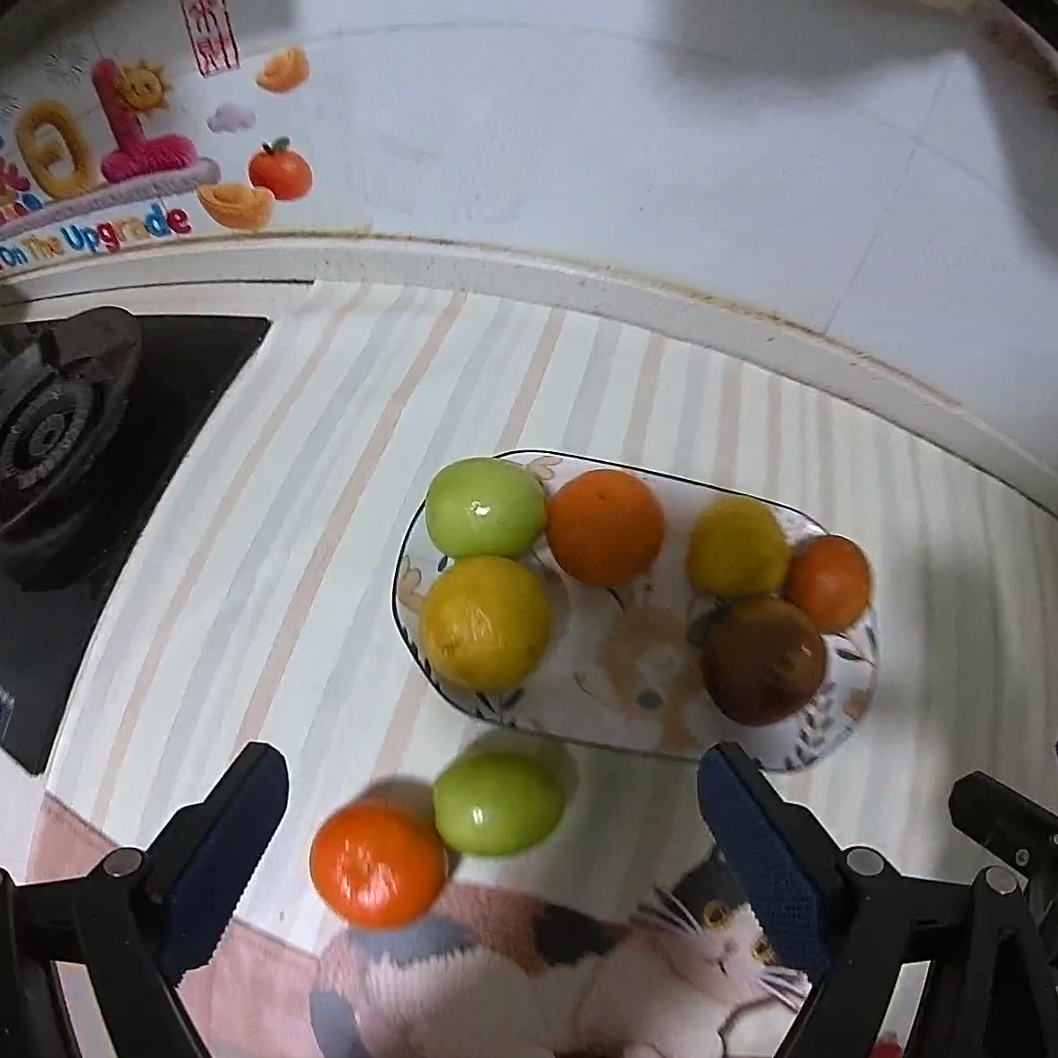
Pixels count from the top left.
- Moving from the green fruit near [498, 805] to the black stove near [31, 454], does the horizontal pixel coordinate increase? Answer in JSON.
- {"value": "no"}
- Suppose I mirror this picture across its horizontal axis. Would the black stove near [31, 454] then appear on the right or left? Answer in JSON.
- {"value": "left"}
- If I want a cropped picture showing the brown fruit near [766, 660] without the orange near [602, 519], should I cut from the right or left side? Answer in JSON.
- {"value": "left"}
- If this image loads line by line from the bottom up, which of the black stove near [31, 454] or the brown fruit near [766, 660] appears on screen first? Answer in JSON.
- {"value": "the brown fruit"}
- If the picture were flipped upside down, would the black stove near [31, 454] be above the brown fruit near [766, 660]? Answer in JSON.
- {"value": "no"}
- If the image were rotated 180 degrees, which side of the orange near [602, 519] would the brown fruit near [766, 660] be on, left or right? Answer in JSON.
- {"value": "left"}
